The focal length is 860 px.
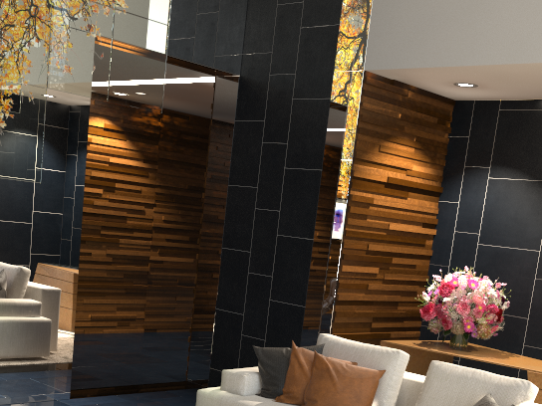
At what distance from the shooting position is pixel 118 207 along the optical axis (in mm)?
10644

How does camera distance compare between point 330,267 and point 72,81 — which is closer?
point 72,81

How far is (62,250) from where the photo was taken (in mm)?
6671

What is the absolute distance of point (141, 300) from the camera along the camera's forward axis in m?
11.0

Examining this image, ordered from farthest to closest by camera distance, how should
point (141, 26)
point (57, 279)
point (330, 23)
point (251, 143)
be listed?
point (251, 143), point (330, 23), point (57, 279), point (141, 26)

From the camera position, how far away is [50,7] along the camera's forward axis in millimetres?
5490

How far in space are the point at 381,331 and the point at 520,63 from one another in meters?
2.53

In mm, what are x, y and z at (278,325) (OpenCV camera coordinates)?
(65, 1046, 7348)

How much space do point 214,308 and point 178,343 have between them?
8.69 feet

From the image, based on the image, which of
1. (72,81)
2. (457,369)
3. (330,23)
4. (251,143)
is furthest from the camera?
(251,143)

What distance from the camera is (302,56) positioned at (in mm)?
7453

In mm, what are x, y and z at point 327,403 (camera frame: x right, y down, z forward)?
(357, 1248, 5292)

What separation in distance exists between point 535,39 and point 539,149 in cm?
149

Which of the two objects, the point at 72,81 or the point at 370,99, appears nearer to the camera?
the point at 72,81

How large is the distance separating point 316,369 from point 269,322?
1.97 meters

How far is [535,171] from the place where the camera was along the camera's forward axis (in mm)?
7313

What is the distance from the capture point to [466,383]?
505cm

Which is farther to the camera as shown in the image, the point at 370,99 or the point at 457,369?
the point at 370,99

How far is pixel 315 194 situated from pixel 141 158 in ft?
13.6

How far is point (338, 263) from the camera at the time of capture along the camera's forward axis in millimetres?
6974

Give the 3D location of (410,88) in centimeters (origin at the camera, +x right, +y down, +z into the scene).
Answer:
(114, -91, 741)

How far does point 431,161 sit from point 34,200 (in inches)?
134

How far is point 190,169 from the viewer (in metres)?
11.5
